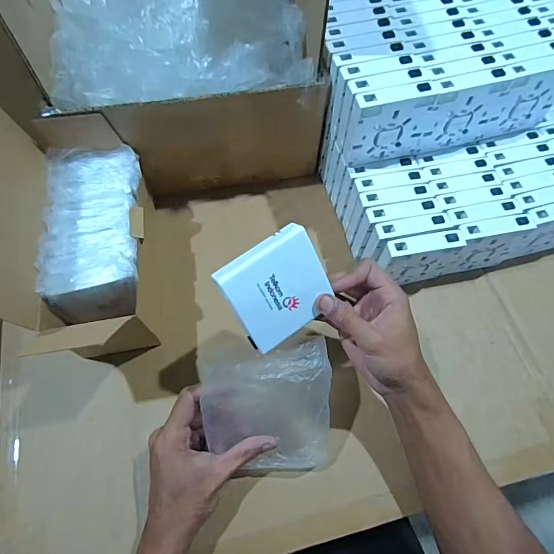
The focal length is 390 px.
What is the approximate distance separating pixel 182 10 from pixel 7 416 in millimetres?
491

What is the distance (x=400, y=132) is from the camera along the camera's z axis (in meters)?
0.44

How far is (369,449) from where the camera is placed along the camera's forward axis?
0.42 metres

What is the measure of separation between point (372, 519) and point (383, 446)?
0.07m

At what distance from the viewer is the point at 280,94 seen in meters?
0.44

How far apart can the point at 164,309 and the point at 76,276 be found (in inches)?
4.56

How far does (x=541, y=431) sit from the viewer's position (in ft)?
1.36

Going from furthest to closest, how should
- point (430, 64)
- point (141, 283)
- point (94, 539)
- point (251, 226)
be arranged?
point (251, 226) > point (141, 283) > point (430, 64) > point (94, 539)

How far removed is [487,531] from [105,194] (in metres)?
0.48

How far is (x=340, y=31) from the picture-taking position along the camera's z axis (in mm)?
445

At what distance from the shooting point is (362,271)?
367 mm

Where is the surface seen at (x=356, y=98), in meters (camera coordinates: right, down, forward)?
(0.080, -0.180, 0.399)

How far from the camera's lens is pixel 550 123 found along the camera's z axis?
1.642 ft

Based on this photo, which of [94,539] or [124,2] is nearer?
[94,539]

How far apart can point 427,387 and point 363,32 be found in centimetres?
38.4

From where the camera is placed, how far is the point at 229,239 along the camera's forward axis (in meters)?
0.52

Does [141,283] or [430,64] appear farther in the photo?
[141,283]

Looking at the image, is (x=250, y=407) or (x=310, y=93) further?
(x=310, y=93)

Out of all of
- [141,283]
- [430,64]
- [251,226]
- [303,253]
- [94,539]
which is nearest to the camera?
[303,253]

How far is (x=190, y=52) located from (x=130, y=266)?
0.817 ft

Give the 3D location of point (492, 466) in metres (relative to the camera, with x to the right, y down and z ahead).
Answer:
(0.235, 0.206, 0.422)

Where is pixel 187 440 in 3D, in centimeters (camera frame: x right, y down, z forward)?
(-7.9, 14.3, 34.1)

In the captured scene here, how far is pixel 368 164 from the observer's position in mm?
469
